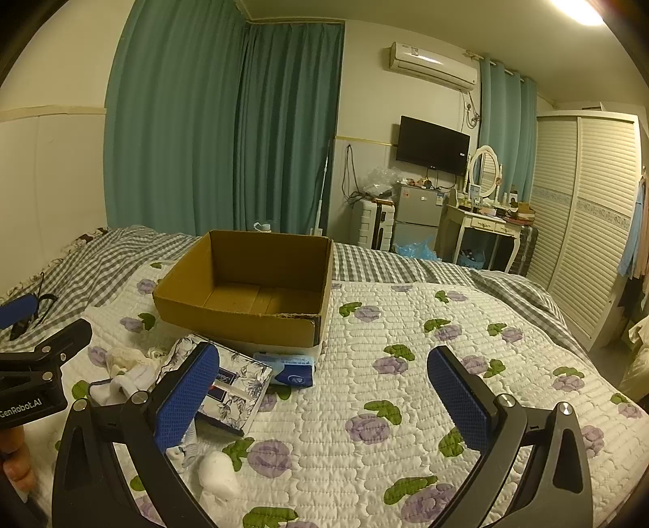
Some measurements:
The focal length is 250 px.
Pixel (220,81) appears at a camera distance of 135.4 centimeters.
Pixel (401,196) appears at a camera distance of 178.0 centimeters.
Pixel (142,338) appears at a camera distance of 28.2 centimeters.
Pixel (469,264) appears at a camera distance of 190.9 centimeters.
